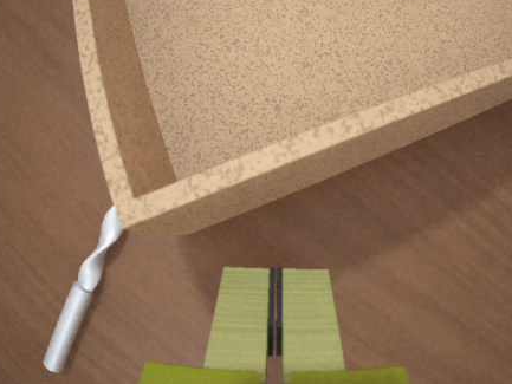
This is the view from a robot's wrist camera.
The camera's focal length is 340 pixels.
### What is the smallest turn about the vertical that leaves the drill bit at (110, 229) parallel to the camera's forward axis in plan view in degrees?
28

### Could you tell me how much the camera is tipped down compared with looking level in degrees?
82

